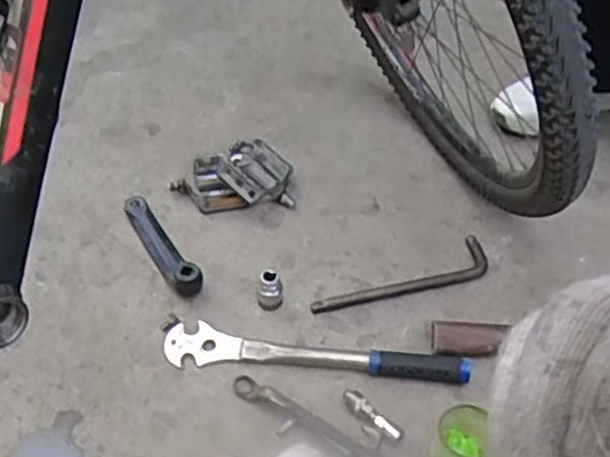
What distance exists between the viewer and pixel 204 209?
1.010 meters

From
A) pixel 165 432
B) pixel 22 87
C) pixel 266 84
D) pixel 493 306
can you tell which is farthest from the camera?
pixel 266 84

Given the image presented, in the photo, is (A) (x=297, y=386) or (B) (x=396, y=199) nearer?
(A) (x=297, y=386)

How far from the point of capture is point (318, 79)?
127.1cm

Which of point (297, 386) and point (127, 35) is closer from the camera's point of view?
point (297, 386)

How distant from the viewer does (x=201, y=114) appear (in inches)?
45.98

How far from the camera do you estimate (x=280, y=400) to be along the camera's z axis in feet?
2.565

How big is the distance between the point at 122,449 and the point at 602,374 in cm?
67.8

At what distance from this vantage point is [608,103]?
113.6cm

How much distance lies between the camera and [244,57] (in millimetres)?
1267

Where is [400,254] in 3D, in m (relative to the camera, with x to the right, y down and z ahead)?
(0.128, 0.036, 0.968)

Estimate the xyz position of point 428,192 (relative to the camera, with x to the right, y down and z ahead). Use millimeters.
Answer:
(181, -52, 1054)

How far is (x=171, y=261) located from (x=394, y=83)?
0.499m

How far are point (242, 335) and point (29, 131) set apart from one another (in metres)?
0.439

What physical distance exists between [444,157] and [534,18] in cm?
53.2

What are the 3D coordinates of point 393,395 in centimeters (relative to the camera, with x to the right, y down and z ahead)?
(9.9, 18.8, 80.7)

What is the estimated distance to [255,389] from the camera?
806 millimetres

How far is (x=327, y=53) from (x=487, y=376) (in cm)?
72.3

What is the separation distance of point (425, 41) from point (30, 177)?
56.8cm

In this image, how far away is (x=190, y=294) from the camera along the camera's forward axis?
2.949 ft

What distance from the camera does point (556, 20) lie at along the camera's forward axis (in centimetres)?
57.2

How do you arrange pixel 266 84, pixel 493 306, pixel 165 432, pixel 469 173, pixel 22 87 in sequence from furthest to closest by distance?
pixel 266 84 → pixel 469 173 → pixel 493 306 → pixel 165 432 → pixel 22 87

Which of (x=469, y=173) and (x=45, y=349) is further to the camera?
(x=469, y=173)
